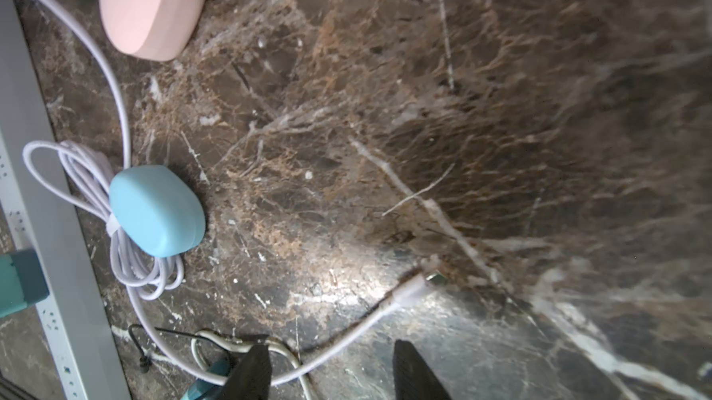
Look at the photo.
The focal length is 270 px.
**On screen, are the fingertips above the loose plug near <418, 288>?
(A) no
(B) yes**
(A) no

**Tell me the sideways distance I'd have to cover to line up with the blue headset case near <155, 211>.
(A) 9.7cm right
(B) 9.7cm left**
(B) 9.7cm left

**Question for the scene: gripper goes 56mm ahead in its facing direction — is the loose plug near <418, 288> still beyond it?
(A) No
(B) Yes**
(A) No

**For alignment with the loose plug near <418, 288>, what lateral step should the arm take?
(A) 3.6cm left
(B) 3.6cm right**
(B) 3.6cm right

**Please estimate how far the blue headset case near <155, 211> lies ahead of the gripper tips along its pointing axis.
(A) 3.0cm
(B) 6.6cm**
(B) 6.6cm

